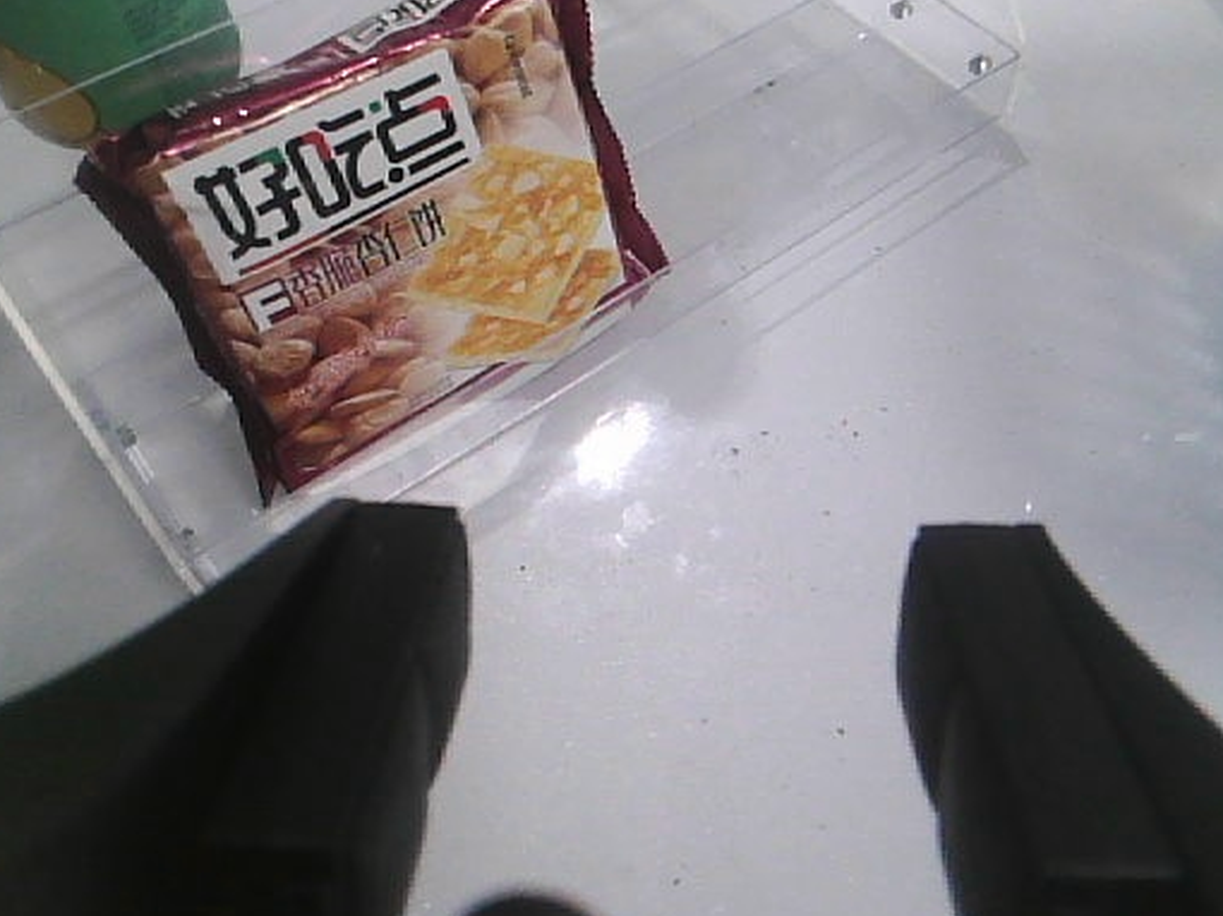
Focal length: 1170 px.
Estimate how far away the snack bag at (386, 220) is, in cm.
33.4
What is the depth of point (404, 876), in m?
0.09
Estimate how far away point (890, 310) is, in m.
0.42
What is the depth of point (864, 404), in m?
0.40
